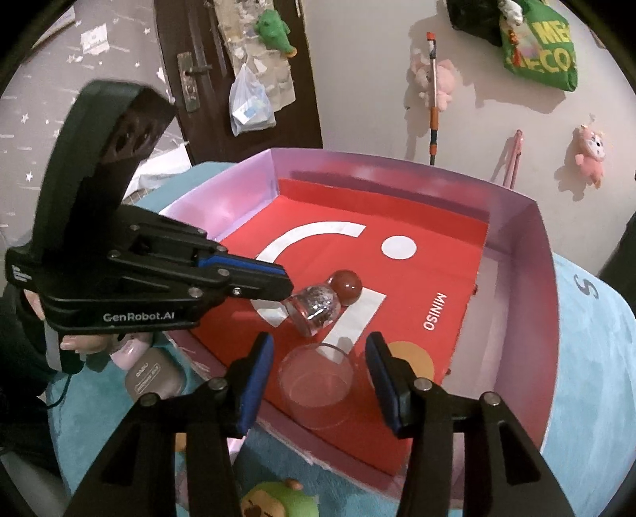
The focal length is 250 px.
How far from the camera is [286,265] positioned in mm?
223

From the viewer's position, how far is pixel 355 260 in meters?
0.21

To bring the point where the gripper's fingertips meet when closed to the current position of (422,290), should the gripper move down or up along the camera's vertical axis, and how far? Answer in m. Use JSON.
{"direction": "up", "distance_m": 0.026}

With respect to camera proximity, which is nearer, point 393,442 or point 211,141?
point 393,442

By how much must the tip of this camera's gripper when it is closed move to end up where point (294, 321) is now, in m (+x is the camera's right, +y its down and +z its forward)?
(-0.018, -0.005, 0.038)

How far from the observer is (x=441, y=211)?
201mm

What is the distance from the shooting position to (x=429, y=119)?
86.7 centimetres

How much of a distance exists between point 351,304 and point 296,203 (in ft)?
0.56

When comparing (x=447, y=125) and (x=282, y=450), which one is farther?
(x=447, y=125)

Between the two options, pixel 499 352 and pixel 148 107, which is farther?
pixel 499 352

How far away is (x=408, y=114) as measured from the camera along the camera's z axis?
91.0 cm

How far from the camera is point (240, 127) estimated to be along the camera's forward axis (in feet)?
2.60

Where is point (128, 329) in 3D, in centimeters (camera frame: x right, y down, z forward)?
(-7.8, 2.2, 7.7)

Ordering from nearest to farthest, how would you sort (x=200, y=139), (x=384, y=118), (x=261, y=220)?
(x=261, y=220), (x=200, y=139), (x=384, y=118)

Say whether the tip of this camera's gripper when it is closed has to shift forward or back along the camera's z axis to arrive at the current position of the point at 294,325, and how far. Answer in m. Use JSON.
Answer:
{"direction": "forward", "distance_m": 0.045}

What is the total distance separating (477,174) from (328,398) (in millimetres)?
1202

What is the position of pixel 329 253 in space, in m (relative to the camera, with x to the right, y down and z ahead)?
(0.010, -0.021, 0.226)

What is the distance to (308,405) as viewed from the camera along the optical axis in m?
0.10

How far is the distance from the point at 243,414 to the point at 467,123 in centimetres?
119.7

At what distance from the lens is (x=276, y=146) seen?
107.3 cm

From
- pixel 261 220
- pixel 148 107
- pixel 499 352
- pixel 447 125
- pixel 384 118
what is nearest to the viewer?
pixel 148 107

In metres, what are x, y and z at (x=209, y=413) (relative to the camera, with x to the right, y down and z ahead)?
(-0.034, 0.043, 0.062)

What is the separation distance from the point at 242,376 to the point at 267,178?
27.7 cm

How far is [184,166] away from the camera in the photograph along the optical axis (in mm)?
691

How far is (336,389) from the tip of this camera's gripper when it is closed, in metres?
0.03

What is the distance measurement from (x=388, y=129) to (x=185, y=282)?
125.5 centimetres

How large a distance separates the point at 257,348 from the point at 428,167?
0.20 metres
